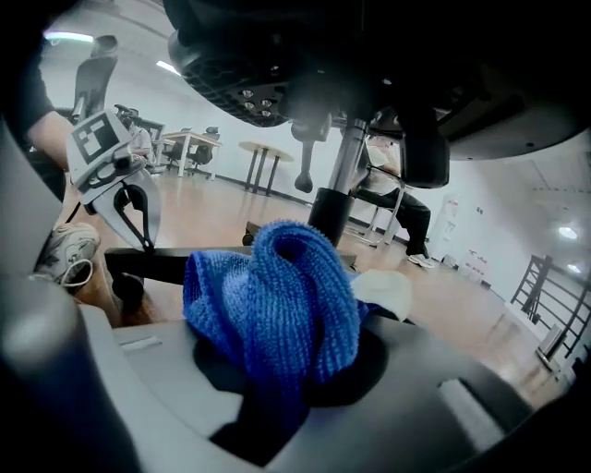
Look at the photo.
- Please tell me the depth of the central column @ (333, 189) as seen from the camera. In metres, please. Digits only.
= 0.15
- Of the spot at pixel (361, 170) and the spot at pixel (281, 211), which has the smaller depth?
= spot at pixel (361, 170)
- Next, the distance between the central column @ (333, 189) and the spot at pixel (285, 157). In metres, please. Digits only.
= 2.46
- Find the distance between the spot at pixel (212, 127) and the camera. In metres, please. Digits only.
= 2.57
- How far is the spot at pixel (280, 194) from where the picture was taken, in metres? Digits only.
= 2.70
